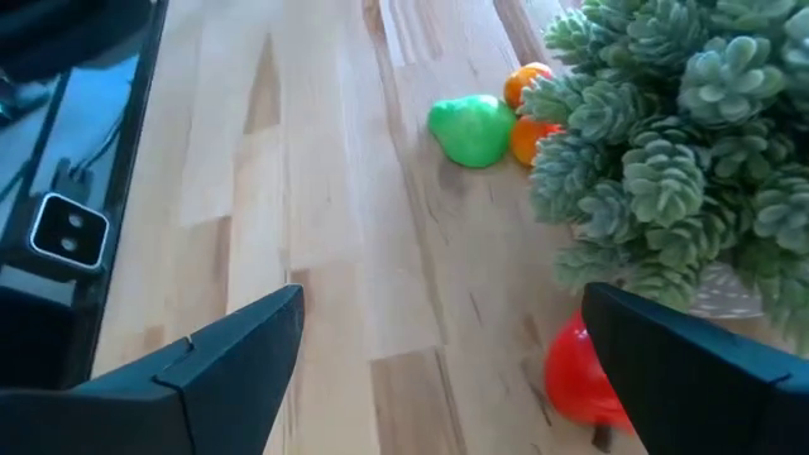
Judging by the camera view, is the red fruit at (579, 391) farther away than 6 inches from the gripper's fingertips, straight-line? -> No
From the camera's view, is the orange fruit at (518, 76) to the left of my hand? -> No
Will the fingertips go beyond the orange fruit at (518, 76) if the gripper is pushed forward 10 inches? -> Yes
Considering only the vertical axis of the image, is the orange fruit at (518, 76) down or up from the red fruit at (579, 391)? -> Up
